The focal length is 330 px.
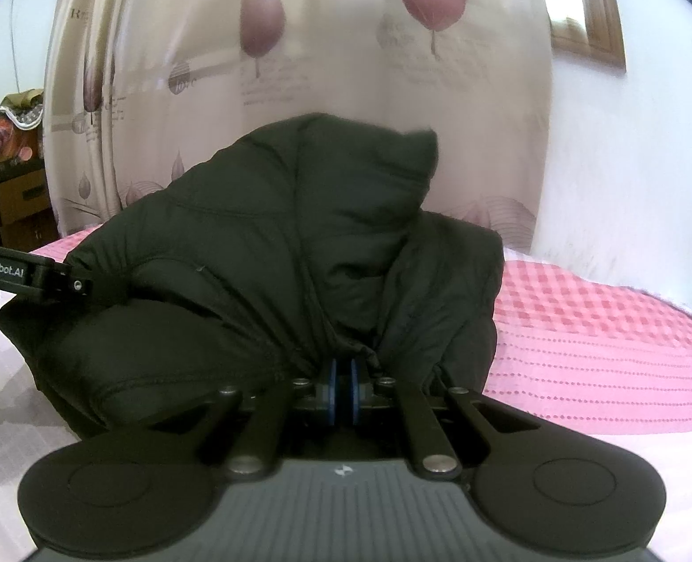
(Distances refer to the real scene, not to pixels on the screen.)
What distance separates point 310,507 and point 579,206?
510 millimetres

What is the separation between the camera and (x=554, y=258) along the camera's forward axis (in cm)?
43.1

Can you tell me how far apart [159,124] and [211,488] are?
2.660 ft

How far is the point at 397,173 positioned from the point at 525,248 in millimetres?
337

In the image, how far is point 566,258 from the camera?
0.424m

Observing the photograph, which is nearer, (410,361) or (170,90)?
(410,361)

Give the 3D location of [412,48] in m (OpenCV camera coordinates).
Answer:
(0.087, -0.303, 0.349)

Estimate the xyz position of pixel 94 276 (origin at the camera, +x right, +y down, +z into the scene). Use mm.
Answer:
(-143, -3, 149)

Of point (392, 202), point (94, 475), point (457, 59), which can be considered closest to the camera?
point (94, 475)

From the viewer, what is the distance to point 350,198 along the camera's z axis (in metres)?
0.195

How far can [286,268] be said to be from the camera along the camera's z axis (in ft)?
0.573

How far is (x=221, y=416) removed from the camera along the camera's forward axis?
71 millimetres

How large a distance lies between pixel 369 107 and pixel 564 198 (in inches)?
12.56

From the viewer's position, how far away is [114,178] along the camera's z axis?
66.7 cm

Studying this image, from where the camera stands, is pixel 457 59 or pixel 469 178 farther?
pixel 469 178

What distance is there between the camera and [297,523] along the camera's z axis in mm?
40

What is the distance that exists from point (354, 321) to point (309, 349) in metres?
0.027

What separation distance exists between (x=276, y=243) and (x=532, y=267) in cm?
36.4

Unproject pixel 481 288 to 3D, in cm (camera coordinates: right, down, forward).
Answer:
(7.8, 0.4, 18.1)

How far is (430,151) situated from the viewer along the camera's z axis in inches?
8.33

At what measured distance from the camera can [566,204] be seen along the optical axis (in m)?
0.396

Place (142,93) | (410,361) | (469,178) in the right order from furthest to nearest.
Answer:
(142,93) → (469,178) → (410,361)

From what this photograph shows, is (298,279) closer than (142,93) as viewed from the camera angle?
Yes
